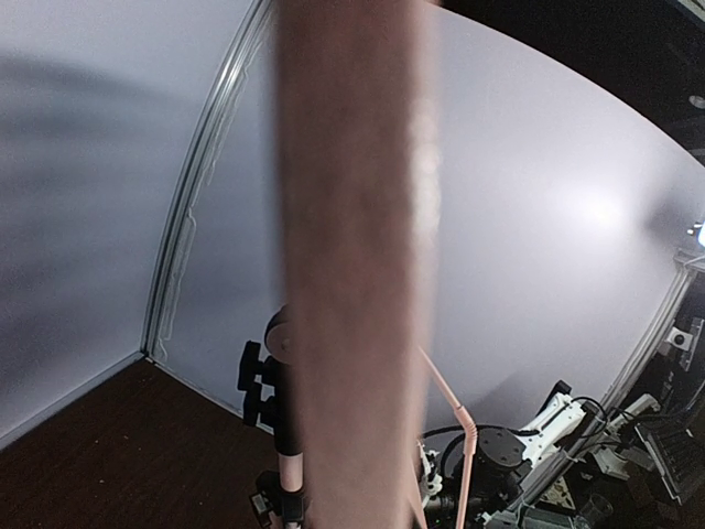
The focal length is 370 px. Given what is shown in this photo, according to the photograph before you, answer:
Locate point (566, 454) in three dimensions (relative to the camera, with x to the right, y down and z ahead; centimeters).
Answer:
(47.2, 41.2, 70.0)

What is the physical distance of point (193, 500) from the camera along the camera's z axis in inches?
19.71

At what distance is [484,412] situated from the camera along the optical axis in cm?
72.6

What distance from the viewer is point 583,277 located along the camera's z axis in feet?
2.081

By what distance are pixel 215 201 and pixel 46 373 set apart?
18.92 inches

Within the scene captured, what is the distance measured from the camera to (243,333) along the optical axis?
777mm

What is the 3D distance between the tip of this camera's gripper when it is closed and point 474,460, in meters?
0.290

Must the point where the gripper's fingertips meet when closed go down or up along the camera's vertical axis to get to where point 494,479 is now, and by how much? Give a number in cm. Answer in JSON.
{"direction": "down", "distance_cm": 15.4}

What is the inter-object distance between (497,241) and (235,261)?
523 mm

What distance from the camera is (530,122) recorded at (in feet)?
1.945

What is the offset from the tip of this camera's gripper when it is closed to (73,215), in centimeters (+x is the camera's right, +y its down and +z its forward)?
(-44.8, -14.6, 35.8)

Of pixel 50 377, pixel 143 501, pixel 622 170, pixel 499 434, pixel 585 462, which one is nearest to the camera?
pixel 499 434

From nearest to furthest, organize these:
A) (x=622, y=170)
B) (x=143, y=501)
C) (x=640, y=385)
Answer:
(x=143, y=501) < (x=622, y=170) < (x=640, y=385)

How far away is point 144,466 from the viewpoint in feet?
1.670

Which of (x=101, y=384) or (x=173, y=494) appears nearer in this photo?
(x=173, y=494)

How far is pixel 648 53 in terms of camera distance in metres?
0.926

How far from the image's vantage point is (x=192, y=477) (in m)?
0.542

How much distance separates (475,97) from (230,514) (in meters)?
0.844

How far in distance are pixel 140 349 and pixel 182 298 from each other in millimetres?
182

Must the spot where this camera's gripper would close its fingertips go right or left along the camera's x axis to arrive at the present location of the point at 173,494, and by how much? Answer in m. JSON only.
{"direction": "left", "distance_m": 0.315}

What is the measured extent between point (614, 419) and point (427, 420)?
430 millimetres

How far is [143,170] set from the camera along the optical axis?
0.576 metres

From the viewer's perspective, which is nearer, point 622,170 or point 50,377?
point 50,377

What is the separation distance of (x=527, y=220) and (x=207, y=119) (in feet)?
2.154

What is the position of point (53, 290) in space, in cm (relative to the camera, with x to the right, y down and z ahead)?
(-49.7, 2.4, 45.6)

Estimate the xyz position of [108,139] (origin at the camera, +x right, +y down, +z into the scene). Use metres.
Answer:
(-0.395, -0.212, 0.460)

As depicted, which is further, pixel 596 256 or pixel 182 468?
pixel 596 256
